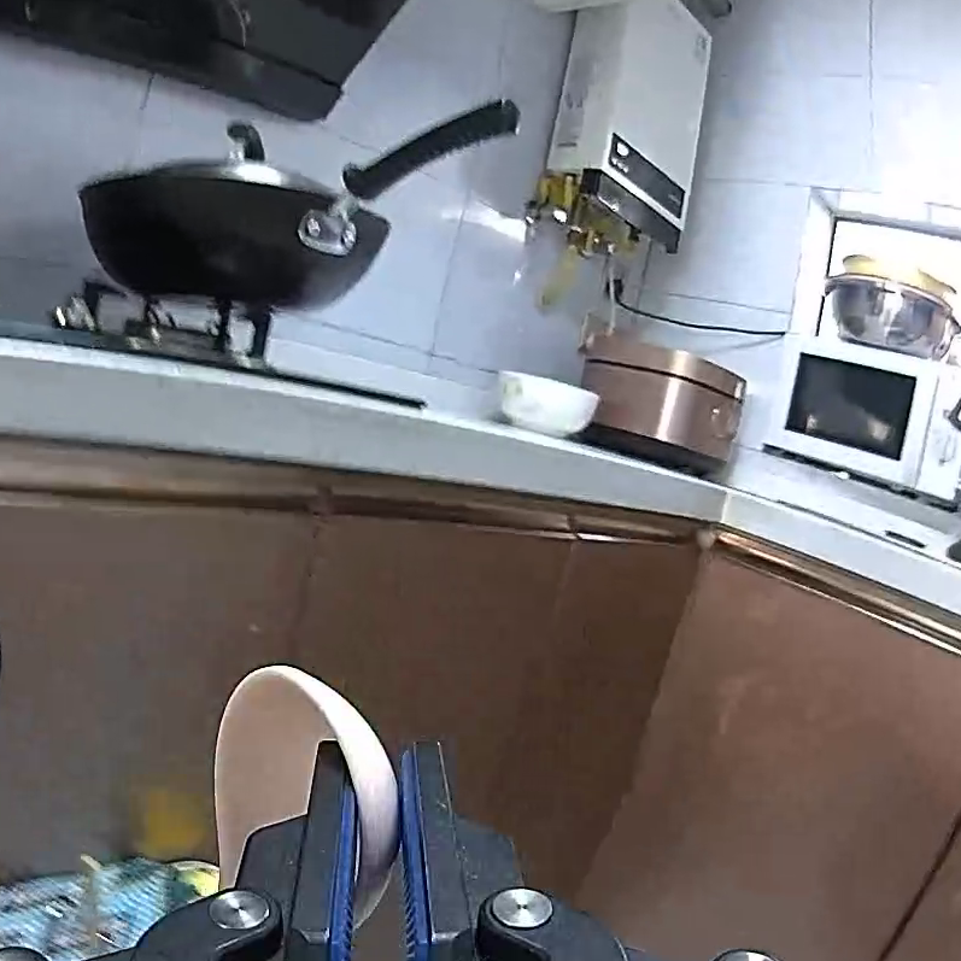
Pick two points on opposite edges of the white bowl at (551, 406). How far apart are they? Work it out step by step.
Physical span: about 16.1 cm
Edges: (498, 394), (590, 417)
Span in the image = sqrt((590 - 498)^2 + (417 - 394)^2) = 95 px
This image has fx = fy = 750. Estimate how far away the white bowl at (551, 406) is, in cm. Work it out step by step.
Distance from the camera = focal length * physical span / span in the image = 750 * 16.1 / 95 = 127.1 cm
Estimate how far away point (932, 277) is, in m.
1.021
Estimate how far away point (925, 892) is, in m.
0.629
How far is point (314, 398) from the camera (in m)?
0.452
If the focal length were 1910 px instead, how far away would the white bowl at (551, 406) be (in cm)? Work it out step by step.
Distance from the camera = focal length * physical span / span in the image = 1910 * 16.1 / 95 = 323.7 cm
